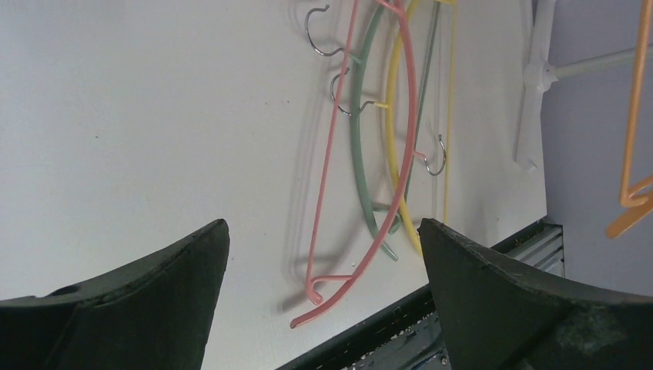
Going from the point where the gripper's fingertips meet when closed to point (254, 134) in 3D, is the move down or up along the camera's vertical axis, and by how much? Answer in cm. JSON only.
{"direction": "up", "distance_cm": 6.7}

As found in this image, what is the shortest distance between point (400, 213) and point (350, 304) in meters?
0.125

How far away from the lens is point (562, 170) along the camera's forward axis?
694 mm

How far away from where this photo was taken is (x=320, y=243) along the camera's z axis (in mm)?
357

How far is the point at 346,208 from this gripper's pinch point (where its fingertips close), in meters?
0.228

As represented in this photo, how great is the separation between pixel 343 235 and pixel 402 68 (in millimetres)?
227

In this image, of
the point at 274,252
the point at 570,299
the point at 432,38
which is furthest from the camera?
the point at 432,38

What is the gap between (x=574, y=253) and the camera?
70.6 centimetres

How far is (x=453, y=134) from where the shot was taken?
489 millimetres

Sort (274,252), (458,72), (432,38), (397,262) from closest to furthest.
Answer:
(274,252) < (397,262) < (432,38) < (458,72)

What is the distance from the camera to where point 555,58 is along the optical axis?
26.16 inches

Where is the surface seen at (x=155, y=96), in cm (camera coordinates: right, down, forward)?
(-13.8, -7.2, 26.3)

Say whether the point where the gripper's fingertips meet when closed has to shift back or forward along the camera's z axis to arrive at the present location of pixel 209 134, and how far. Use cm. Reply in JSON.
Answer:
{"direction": "forward", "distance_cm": 13.8}

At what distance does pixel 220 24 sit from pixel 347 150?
178 mm

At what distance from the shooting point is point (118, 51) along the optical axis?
0.248 metres

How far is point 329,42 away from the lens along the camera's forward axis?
35.7cm

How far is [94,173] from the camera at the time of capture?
240 millimetres

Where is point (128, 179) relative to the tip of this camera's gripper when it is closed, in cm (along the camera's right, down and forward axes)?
(-15.2, -2.3, 10.4)

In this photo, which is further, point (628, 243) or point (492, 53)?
point (628, 243)

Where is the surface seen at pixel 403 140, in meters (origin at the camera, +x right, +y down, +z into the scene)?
(0.098, -0.059, 0.430)

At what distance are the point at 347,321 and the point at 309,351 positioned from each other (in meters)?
0.055

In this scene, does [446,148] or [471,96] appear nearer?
[446,148]

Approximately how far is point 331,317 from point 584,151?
0.626 m

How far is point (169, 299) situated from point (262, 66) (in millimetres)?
266

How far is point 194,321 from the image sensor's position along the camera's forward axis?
0.109 meters

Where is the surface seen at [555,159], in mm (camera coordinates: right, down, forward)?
(486, -58, 701)

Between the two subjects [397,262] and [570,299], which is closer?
[570,299]
